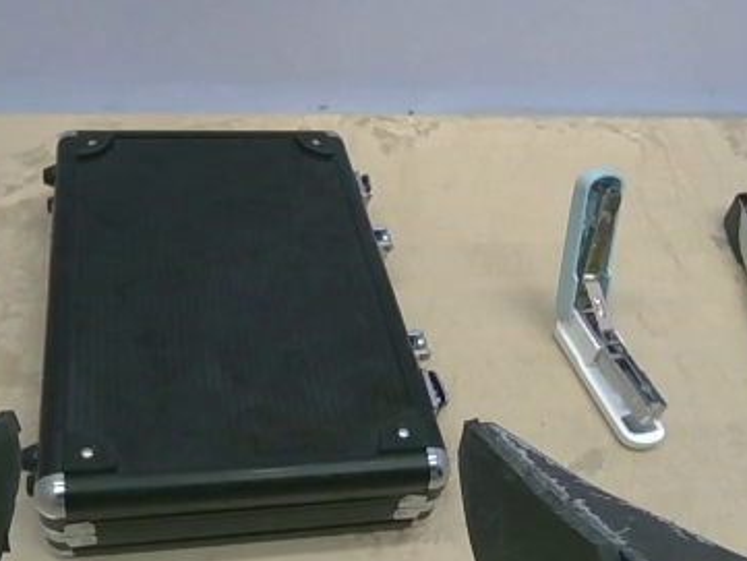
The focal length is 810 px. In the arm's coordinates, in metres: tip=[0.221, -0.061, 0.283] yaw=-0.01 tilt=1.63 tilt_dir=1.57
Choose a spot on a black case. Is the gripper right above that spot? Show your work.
Black case: at (236, 390)
Spot straight below the gripper: below the image
Offset right in the image ≈ 0.003 m
Offset up in the image ≈ 0.179 m
Image right, in the arm's axes = (cos(yaw), sin(yaw)) = (cos(-0.01), sin(-0.01)) = (1.000, -0.010)
Image up, in the arm's axes = (-sin(yaw), cos(yaw)) = (0.010, 1.000)
Move = offset right × image right + offset up × image up = 0.003 × (1.000, -0.010) + 0.179 × (0.010, 1.000) = (0.005, 0.179) m
Target = tip + move = (0.221, -0.061) + (0.005, 0.179) = (0.226, 0.118) m
Length of the move = √(0.005² + 0.179²) = 0.179 m
Lined up (within 0.02 m)? 0.179 ≥ 0.02, so no
